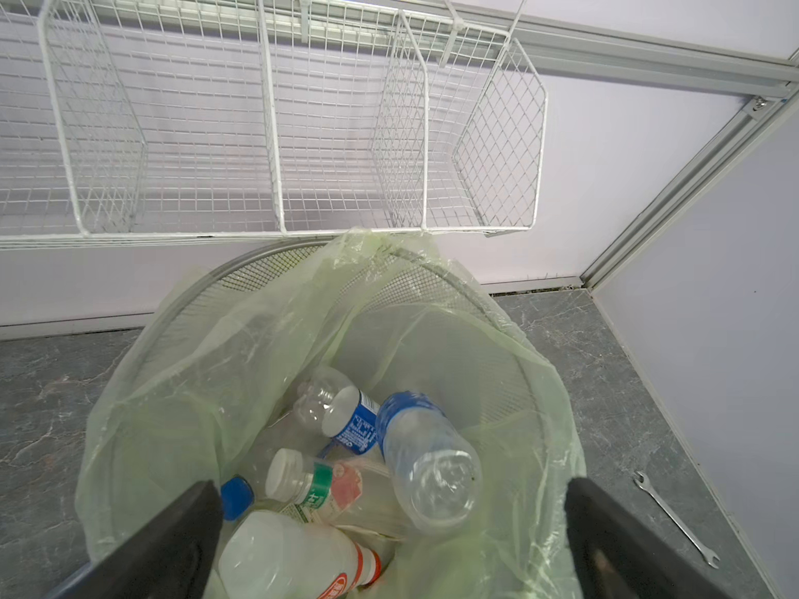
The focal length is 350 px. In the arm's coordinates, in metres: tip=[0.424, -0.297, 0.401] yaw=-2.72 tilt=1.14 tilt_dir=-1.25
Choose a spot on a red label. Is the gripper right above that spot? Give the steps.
Red label: pixel (332, 588)
Going straight down, the gripper lands at: (321, 567)
Error right in the picture ≈ 0.012 m
Error up in the picture ≈ -0.012 m
Picture right, in the arm's axes = (cos(yaw), sin(yaw)) = (cos(-2.72), sin(-2.72)) = (-0.912, -0.409)
Picture up, in the arm's axes = (-sin(yaw), cos(yaw)) = (0.409, -0.912)
Move = error right · picture right + error up · picture up = 0.012 · (-0.912, -0.409) + (-0.012) · (0.409, -0.912) = (-0.016, 0.006) m
New position = tip + move = (0.424, -0.297) + (-0.016, 0.006) = (0.408, -0.291) m
Length of the move = √((-0.016)² + 0.006²) = 0.017 m
Lined up (within 0.02 m)? 0.017 < 0.02, so yes
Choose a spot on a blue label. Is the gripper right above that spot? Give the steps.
Blue label: pixel (400, 403)
Going straight down, the gripper lands at: (321, 567)
Error right in the picture ≈ 0.060 m
Error up in the picture ≈ 0.116 m
Picture right, in the arm's axes = (cos(yaw), sin(yaw)) = (cos(-2.72), sin(-2.72)) = (-0.912, -0.409)
Picture up, in the arm's axes = (-sin(yaw), cos(yaw)) = (0.409, -0.912)
Move = error right · picture right + error up · picture up = 0.060 · (-0.912, -0.409) + 0.116 · (0.409, -0.912) = (-0.007, -0.130) m
New position = tip + move = (0.424, -0.297) + (-0.007, -0.130) = (0.417, -0.427) m
Length of the move = √((-0.007)² + (-0.130)²) = 0.130 m
Lined up (within 0.02 m)? 0.130 ≥ 0.02, so no
